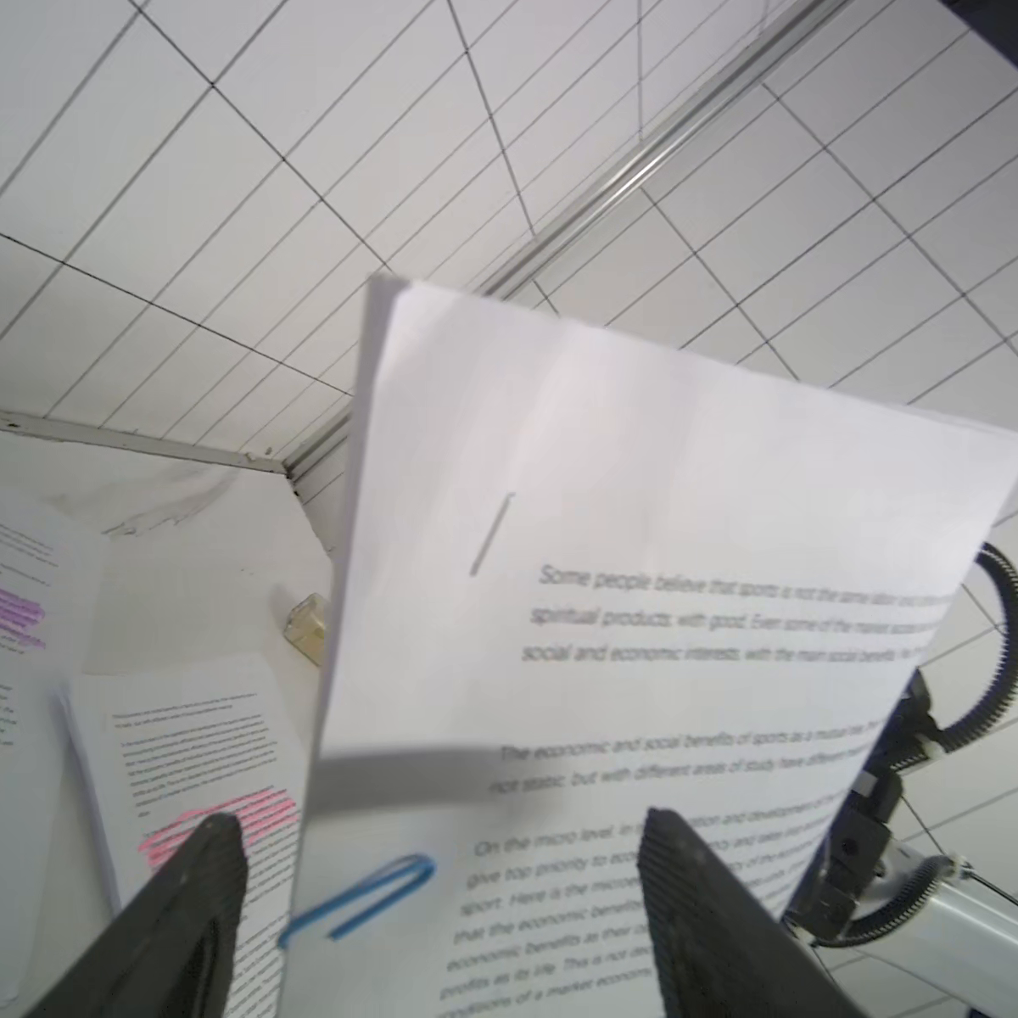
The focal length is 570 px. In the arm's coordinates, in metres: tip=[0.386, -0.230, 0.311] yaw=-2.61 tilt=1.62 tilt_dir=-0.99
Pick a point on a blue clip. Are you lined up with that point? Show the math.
Blue clip: at (412, 867)
Spot straight below the gripper: (419, 839)
Gap right in the image ≈ 0.005 m
Gap up in the image ≈ 0.001 m
Image right, in the arm's axes = (cos(yaw), sin(yaw)) = (cos(-2.61), sin(-2.61)) = (-0.862, -0.507)
Image up, in the arm's axes = (-sin(yaw), cos(yaw)) = (0.507, -0.862)
Move = gap right × image right + gap up × image up = 0.005 × (-0.862, -0.507) + 0.001 × (0.507, -0.862) = (-0.004, -0.003) m
Target = tip + move = (0.386, -0.230) + (-0.004, -0.003) = (0.382, -0.233) m
Length of the move = √((-0.004)² + (-0.003)²) = 0.005 m
Lined up (within 0.02 m)? 0.005 < 0.02, so yes
